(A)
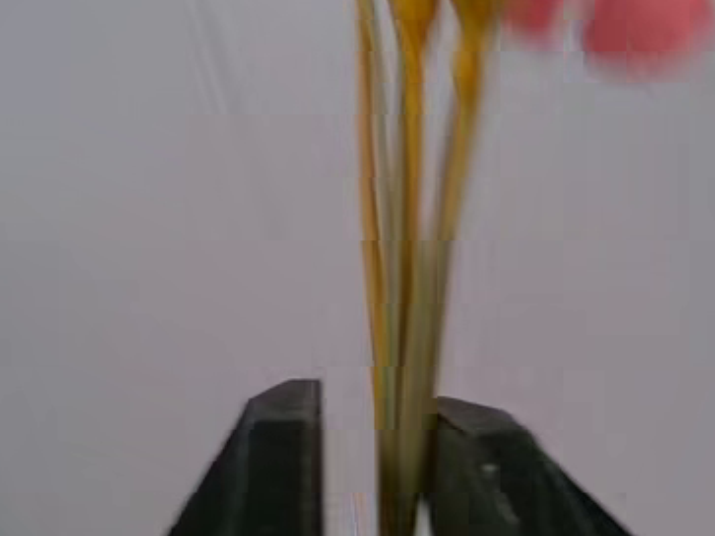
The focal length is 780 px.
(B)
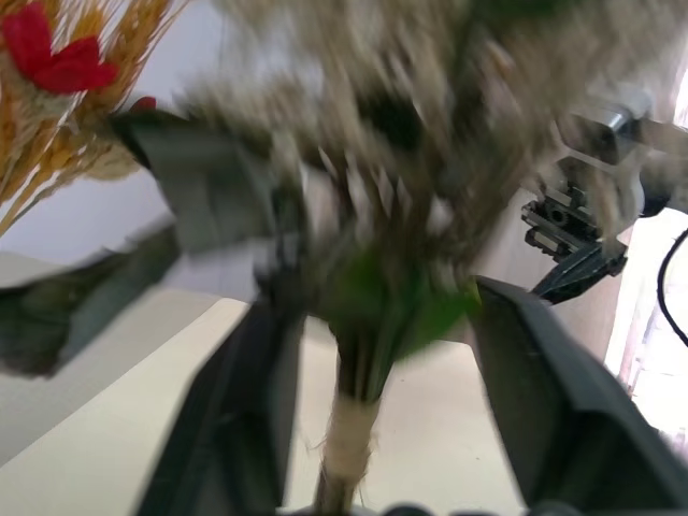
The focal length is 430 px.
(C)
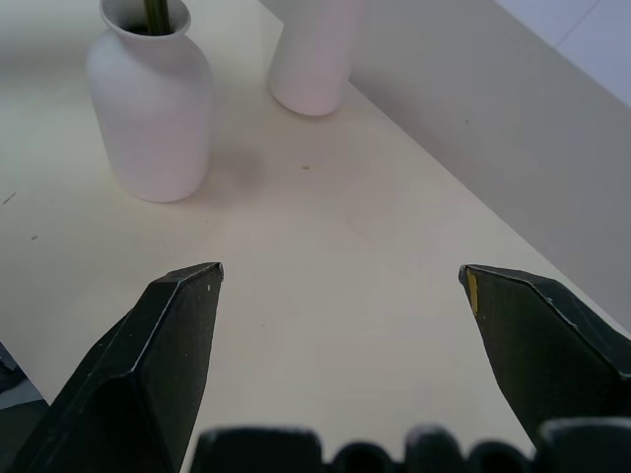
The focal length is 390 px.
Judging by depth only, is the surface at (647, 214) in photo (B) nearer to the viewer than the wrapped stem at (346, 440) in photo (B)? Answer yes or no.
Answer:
No
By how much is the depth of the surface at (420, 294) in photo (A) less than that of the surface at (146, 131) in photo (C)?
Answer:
0.137 m
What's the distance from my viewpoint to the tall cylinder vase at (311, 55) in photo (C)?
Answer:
0.346 m
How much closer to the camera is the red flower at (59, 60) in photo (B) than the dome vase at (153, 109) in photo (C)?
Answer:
0.122 m
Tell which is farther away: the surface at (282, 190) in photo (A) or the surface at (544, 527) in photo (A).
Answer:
The surface at (282, 190) in photo (A)
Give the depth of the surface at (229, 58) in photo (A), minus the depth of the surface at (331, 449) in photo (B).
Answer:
0.544 m
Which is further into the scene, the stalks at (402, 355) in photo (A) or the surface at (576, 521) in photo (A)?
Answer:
The stalks at (402, 355) in photo (A)
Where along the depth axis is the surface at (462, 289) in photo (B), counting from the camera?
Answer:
0.084 m
